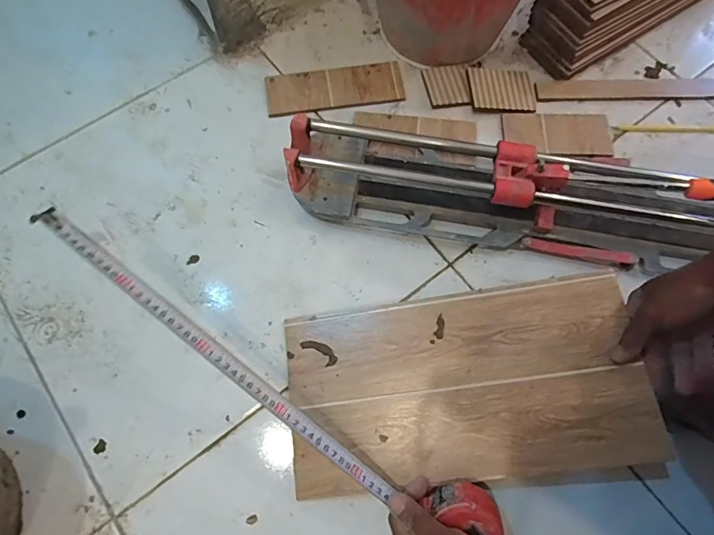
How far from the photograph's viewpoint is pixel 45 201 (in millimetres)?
615

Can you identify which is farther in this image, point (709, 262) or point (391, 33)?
point (391, 33)

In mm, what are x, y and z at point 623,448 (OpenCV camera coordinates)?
(275, 187, 454)

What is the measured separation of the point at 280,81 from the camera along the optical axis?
68.2 centimetres

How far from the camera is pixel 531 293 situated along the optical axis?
1.700ft

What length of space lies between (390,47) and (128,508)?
0.736 meters

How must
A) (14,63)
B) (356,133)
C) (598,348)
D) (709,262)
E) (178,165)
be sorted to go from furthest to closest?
(14,63) → (178,165) → (356,133) → (598,348) → (709,262)

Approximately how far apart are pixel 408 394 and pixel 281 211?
30.0 cm

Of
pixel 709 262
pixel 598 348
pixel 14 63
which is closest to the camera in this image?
pixel 709 262

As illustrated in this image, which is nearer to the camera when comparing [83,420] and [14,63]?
[83,420]

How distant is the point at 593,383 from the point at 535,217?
0.720ft

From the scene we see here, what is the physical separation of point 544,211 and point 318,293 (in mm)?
317

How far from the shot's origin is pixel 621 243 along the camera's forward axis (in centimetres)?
57.8

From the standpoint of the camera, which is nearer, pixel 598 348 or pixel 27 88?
pixel 598 348

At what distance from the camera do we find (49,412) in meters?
0.528

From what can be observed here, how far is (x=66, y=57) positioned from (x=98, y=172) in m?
0.233

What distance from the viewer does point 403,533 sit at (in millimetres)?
428

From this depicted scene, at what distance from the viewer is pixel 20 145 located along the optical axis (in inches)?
25.65

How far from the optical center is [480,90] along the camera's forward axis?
26.29 inches

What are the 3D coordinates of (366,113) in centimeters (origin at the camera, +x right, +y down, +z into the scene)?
(1.4, -23.3, 66.3)

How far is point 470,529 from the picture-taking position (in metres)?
0.421

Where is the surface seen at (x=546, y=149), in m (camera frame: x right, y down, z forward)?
(0.277, -0.173, 0.645)

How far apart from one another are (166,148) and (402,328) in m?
0.437
